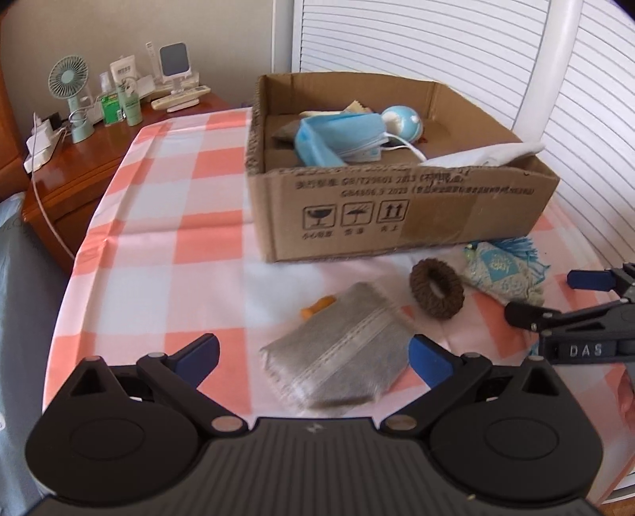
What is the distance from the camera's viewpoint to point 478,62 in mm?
375

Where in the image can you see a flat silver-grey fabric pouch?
(341, 357)

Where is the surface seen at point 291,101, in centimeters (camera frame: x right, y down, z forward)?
(-2.8, -21.3, 33.7)

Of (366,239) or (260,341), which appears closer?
(260,341)

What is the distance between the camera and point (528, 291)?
0.181 m

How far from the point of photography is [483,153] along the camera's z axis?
0.181 m

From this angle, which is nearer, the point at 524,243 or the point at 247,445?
the point at 247,445

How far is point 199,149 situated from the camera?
1.019ft

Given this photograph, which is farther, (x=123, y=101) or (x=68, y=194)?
(x=123, y=101)

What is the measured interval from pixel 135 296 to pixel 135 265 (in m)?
0.029

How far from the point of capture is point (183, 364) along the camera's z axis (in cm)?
10.1

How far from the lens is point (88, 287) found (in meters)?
0.183

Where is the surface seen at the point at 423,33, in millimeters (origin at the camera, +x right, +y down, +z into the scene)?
(223, -474, 429)

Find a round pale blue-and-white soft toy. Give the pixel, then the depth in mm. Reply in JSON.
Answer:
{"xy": [401, 121], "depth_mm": 270}

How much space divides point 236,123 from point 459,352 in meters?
0.366

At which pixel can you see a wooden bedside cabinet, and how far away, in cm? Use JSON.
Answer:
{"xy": [79, 175], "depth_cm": 38.3}

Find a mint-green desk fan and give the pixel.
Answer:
(70, 95)

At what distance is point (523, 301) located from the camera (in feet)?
0.594

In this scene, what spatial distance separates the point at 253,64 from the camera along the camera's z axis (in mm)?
783

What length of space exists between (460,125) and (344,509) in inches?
15.68

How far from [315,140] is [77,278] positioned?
0.227 m
